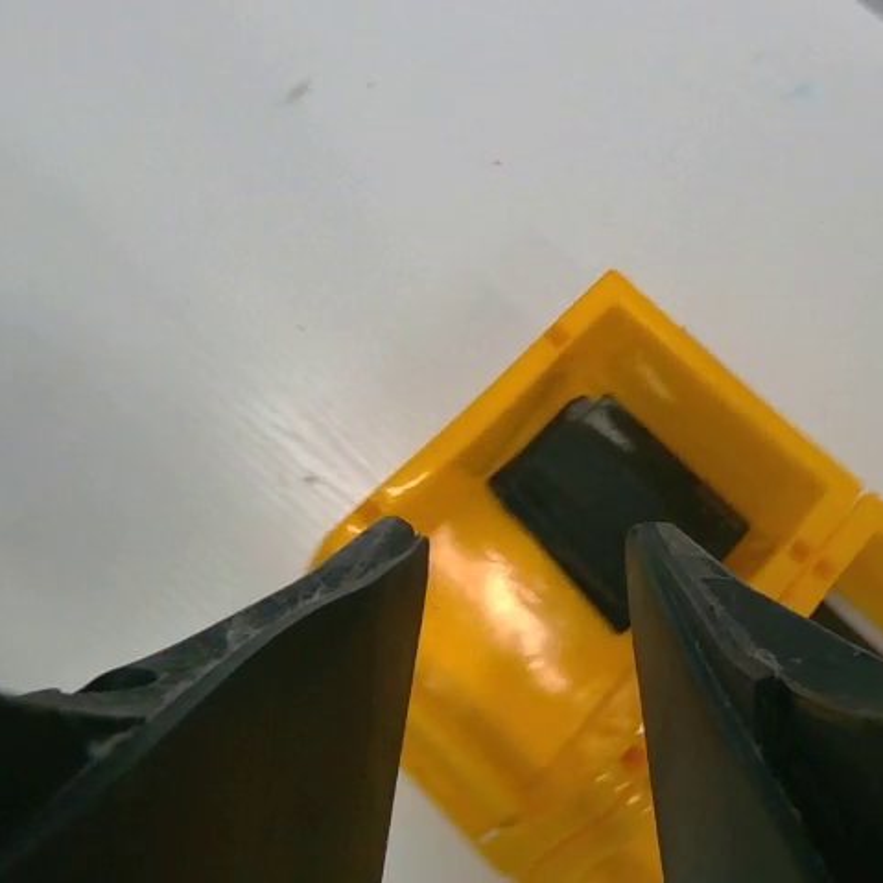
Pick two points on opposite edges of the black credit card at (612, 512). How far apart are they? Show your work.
True span: about 6.8 cm
Opposite edges: (559, 564), (673, 453)
Apparent span = sqrt((673 - 559)^2 + (564 - 453)^2) = 159 px
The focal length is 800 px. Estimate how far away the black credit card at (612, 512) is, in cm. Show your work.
Depth = focal length * true span / apparent span = 800 * 6.8 / 159 = 34.2 cm
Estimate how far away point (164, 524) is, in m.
0.323
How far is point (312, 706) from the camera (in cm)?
8.0
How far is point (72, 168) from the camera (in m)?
0.366
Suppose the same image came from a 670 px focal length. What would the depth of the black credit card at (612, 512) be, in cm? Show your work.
Depth = focal length * true span / apparent span = 670 * 6.8 / 159 = 28.7 cm
